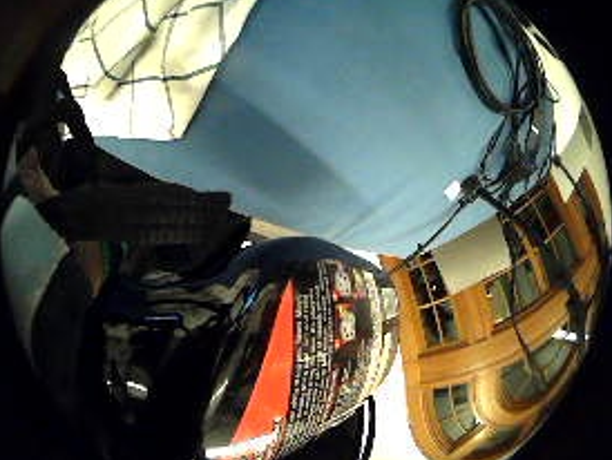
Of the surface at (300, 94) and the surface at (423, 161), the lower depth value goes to the surface at (300, 94).
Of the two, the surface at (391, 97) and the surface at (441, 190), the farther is the surface at (441, 190).
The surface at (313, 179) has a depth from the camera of 6.7 inches.
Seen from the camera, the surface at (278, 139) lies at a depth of 5.2 inches.
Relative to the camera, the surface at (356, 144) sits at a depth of 5.3 inches.
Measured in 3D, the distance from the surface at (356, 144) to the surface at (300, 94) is 2.5 inches.
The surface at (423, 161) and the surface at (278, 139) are 5.8 inches apart.
